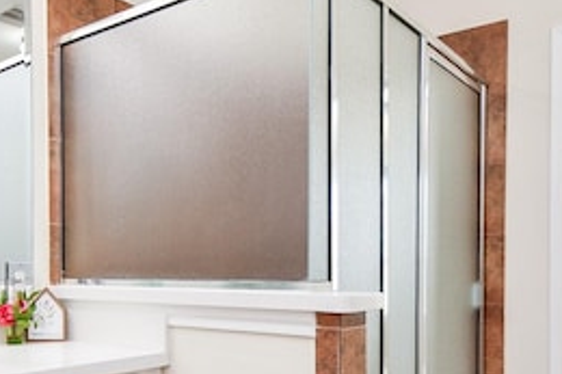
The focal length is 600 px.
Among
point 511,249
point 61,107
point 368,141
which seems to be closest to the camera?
point 368,141

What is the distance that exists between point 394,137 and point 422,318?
63 cm

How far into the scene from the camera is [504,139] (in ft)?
8.73

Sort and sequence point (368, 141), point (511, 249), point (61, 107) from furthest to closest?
point (511, 249) > point (61, 107) > point (368, 141)

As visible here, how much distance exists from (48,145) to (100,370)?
3.08 ft

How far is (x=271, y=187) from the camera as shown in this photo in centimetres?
156

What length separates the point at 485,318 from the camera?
8.54 feet

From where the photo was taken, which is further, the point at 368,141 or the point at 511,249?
the point at 511,249

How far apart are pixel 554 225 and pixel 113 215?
1.71 m

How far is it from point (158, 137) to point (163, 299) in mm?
502

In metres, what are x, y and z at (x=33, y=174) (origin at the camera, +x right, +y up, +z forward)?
(-0.85, 0.04, 2.00)

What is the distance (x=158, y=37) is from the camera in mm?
1867

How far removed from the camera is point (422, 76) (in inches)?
85.1

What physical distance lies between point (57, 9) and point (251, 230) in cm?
117

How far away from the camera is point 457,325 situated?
2377 millimetres

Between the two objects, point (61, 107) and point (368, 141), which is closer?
point (368, 141)

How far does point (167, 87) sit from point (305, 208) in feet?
2.06

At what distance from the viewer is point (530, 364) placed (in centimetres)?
248

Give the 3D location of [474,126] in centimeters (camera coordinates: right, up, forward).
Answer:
(78, 23, 264)

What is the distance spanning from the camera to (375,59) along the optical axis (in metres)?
1.82

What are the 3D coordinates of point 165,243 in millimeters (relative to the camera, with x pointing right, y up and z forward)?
(-352, -172, 1766)

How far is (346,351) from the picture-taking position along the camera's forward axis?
1.36m

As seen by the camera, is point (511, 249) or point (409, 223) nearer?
point (409, 223)
